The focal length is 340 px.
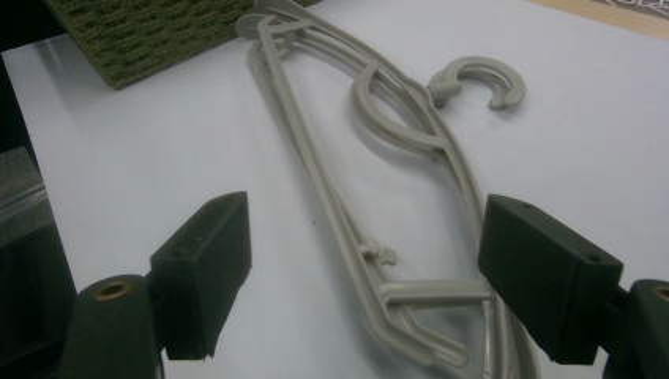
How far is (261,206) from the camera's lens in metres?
0.233

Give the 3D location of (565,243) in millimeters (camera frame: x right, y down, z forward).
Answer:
(48, 11, 71)

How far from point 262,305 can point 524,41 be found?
339 mm

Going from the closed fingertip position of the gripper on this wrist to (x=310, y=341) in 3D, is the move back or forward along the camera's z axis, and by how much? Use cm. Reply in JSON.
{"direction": "forward", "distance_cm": 6.1}

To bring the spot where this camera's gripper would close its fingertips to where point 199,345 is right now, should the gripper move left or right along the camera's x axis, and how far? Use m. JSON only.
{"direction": "left", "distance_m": 0.036}

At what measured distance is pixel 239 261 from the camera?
0.090 meters

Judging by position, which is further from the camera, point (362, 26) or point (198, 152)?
point (362, 26)

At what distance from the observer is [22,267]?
0.298m

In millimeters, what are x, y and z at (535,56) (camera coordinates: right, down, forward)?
(187, -124, 315)

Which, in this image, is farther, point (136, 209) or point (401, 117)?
point (401, 117)

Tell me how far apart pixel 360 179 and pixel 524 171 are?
0.111 m

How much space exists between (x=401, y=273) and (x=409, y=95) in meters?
0.150

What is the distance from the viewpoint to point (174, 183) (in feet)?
0.833

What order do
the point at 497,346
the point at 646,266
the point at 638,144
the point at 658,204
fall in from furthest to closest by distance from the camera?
the point at 638,144, the point at 658,204, the point at 646,266, the point at 497,346

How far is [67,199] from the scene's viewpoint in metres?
0.254

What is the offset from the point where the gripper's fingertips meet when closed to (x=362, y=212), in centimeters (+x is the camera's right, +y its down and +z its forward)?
(0.9, 0.8, 11.0)

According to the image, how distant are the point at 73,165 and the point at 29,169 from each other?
1386mm

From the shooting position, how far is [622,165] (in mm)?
227

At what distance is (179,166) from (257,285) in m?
0.126

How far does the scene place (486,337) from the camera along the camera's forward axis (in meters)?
0.160

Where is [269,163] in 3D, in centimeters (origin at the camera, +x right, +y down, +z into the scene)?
(-4.9, -2.0, 25.8)

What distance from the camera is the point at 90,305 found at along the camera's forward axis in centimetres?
6.0

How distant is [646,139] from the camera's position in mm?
239

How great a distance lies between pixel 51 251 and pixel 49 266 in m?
0.021

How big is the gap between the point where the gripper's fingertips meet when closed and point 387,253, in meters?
0.097

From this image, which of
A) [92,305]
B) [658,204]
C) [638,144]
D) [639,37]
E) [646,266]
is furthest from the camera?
[639,37]

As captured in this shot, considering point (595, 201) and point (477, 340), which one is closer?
point (477, 340)
